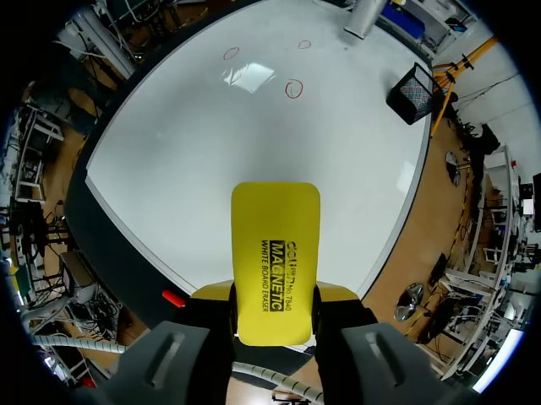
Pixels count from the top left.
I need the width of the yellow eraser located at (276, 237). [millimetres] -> 47 mm.
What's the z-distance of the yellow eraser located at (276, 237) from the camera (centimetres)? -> 9.5 cm.
